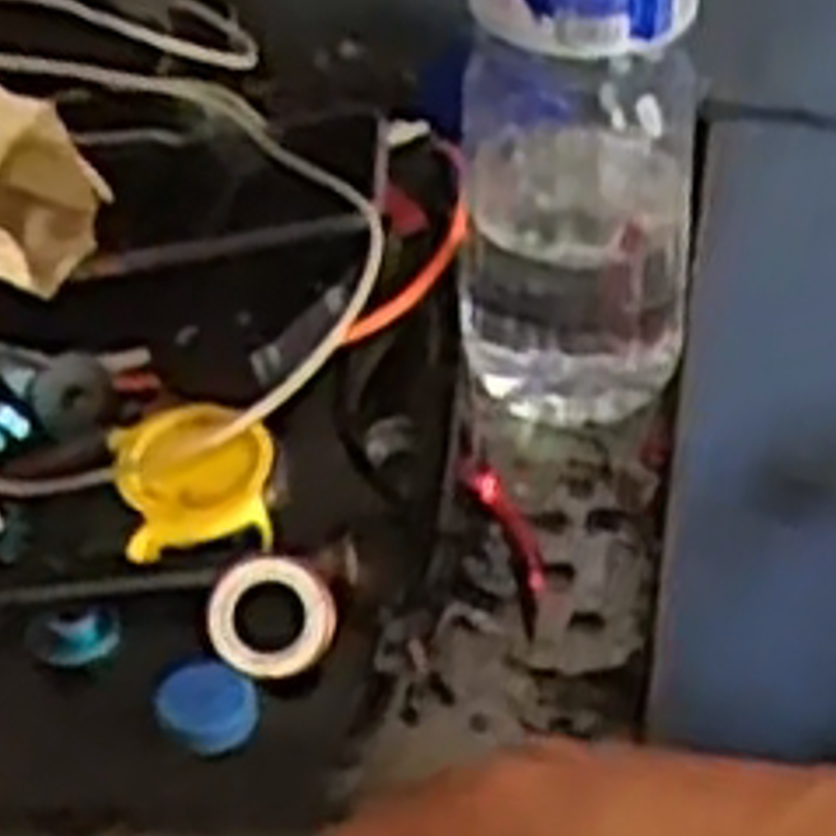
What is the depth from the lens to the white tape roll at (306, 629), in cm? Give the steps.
Opposite edges: (204, 617), (338, 617)
True span across the line of sight ~ 4.3 cm
Apparent span = 338 - 204 = 134 px
Focal length ~ 2100 px
Depth = focal length * true span / apparent span = 2100 * 4.3 / 134 = 67.4 cm
